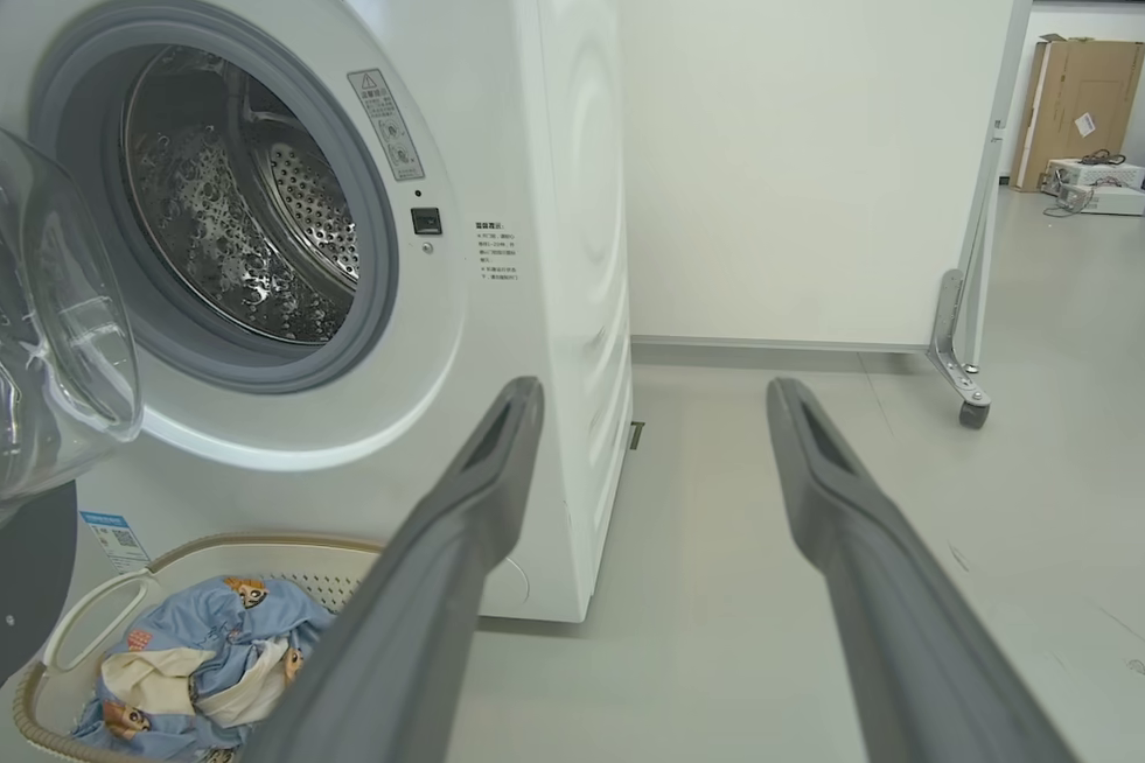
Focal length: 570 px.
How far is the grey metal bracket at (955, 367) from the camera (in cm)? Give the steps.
Real size ≈ 25.2 cm
Edges: (940, 290), (968, 426)
Size in the image = √((968 - 940)² + (426 - 290)²) = 139 px
Depth = focal length × real size / size in the image = 570 × 25.2 / 139 = 103.3 cm
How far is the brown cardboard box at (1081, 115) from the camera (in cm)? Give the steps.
Real size ≈ 41.0 cm
Edges: (1026, 106), (1126, 124)
Size in the image = √((1126 - 1026)² + (124 - 106)²) = 102 px
Depth = focal length × real size / size in the image = 570 × 41.0 / 102 = 229.1 cm
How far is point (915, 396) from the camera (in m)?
1.06
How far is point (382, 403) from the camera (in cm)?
53.0
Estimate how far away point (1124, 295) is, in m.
1.45
